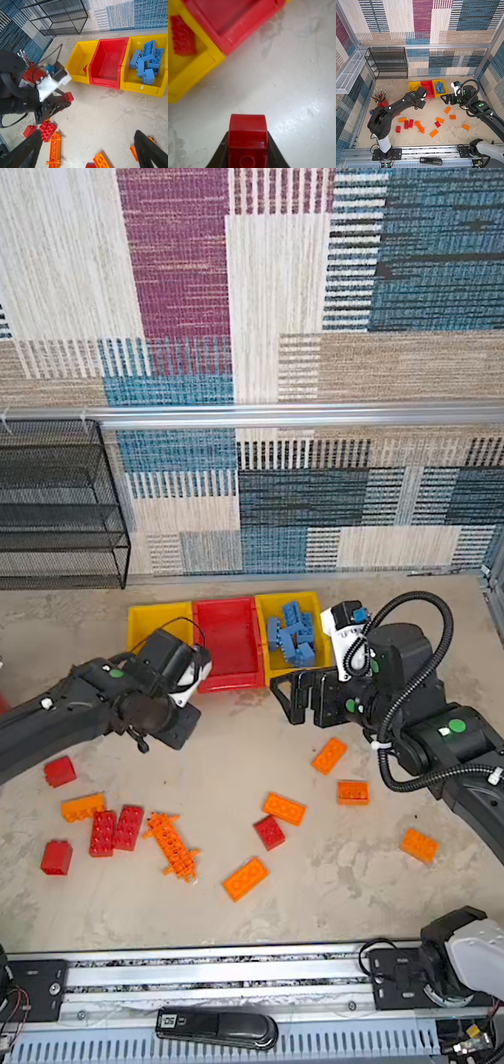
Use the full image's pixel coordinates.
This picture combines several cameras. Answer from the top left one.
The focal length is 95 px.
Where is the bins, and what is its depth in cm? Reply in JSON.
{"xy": [103, 83], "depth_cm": 36.2}
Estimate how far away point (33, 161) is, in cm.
8.3
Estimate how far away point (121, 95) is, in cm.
35.0
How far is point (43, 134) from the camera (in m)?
0.395
